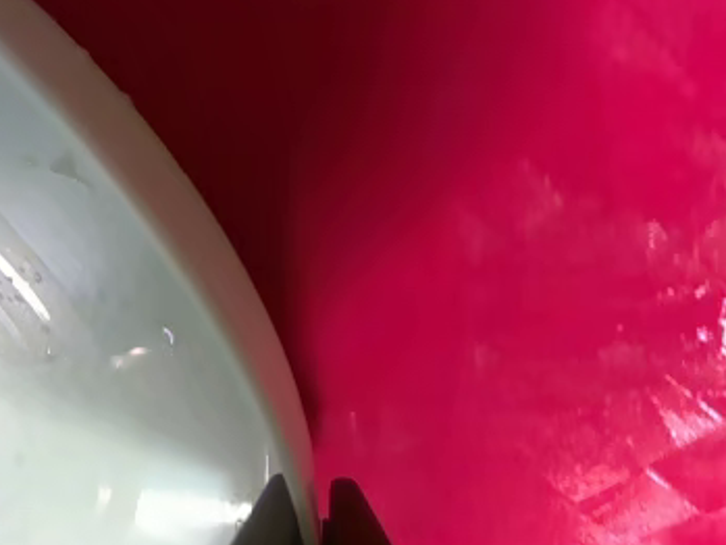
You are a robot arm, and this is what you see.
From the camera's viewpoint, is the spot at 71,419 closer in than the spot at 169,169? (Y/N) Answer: N.
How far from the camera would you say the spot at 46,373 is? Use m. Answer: 0.112 m.
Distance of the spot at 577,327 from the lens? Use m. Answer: 0.088 m.
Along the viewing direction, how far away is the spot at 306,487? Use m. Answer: 0.093 m.
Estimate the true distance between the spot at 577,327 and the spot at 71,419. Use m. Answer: 0.086 m.
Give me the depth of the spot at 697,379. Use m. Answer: 0.089 m.
